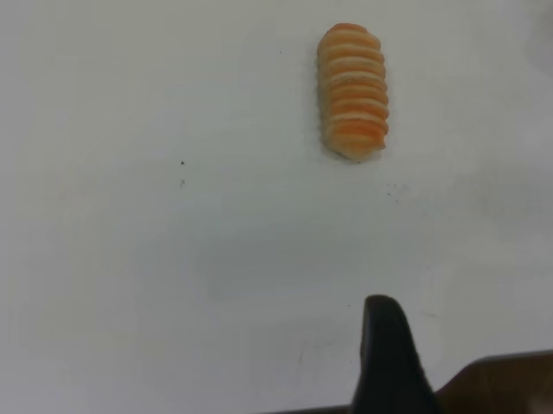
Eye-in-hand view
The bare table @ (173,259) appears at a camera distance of 45.1 cm.
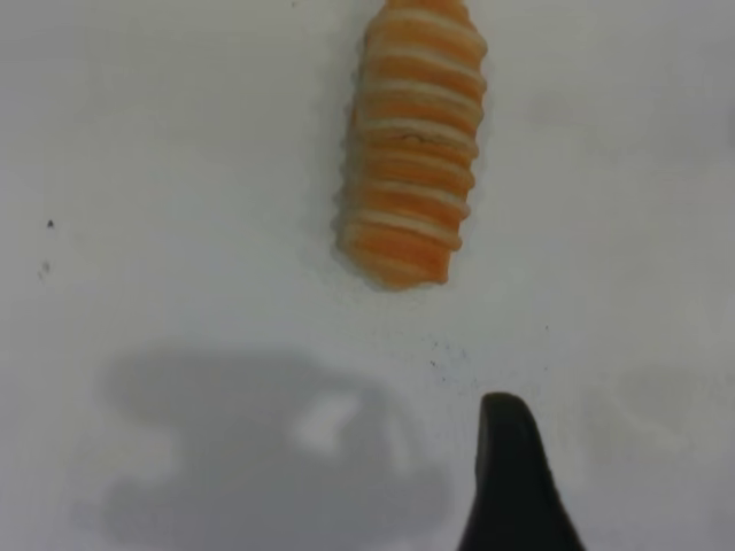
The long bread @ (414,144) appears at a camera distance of 32.3 cm.
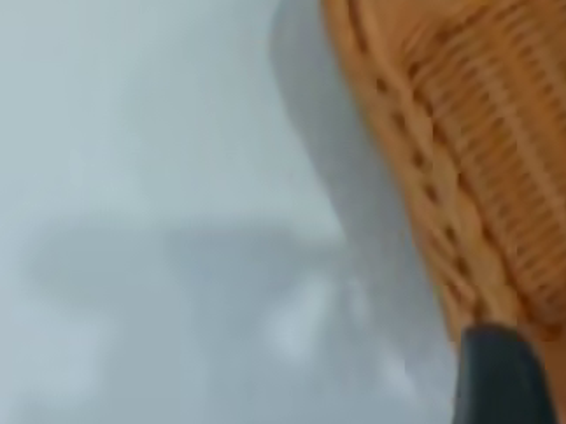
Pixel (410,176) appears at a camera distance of 30.9 cm.
